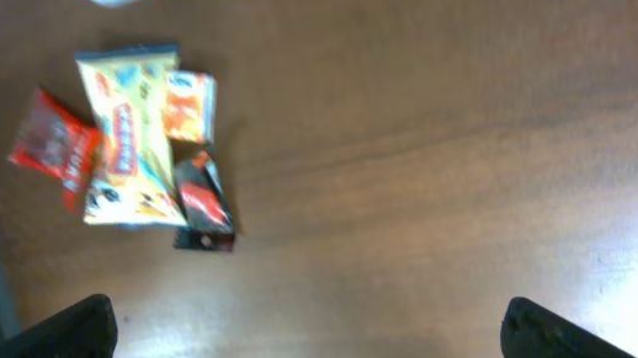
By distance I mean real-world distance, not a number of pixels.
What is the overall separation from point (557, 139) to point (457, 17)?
143mm

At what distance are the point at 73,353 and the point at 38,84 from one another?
2.022 ft

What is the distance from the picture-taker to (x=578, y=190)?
0.361m

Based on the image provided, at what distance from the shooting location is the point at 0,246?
629mm

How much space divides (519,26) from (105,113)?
46.5cm

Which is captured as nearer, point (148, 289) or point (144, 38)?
point (144, 38)

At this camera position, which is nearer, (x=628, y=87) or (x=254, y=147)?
(x=628, y=87)

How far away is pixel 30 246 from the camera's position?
0.606m

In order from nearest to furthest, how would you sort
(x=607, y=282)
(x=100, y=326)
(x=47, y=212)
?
(x=100, y=326) < (x=607, y=282) < (x=47, y=212)

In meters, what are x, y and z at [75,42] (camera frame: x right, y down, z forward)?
(-0.328, -0.184, 0.521)

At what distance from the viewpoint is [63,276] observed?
59.0cm

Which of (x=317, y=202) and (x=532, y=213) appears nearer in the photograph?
(x=532, y=213)

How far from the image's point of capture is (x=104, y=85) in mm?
474

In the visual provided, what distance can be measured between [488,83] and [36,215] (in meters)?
0.643

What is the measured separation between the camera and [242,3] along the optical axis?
17.24 inches

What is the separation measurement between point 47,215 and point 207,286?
0.288m

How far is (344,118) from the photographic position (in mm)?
419

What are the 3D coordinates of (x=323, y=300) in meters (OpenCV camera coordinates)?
(0.005, 0.138, 0.457)

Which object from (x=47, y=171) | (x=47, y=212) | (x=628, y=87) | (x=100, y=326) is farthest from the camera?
(x=47, y=212)

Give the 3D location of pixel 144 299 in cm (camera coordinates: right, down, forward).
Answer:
(-24.0, 16.6, 54.3)

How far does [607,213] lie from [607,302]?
0.268ft

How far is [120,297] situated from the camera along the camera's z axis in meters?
0.558

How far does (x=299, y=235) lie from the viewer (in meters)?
0.454
